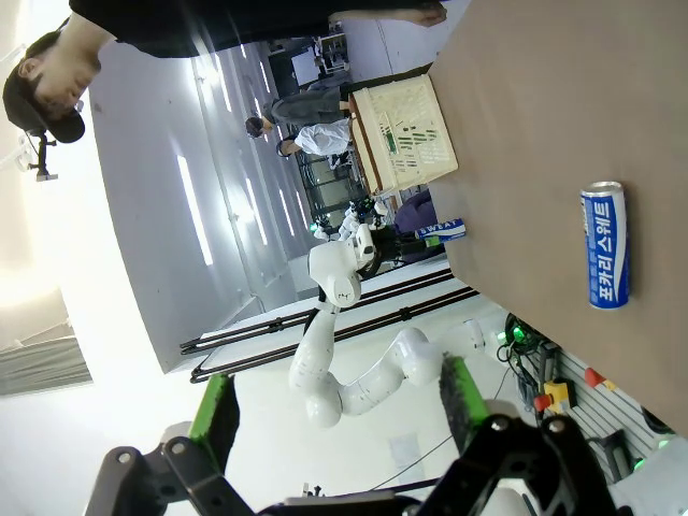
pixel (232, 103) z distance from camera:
205 in
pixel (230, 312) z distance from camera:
142 in
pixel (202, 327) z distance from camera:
120 in
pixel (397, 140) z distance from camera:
35 in
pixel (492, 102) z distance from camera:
24 in
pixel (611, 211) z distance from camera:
13 in
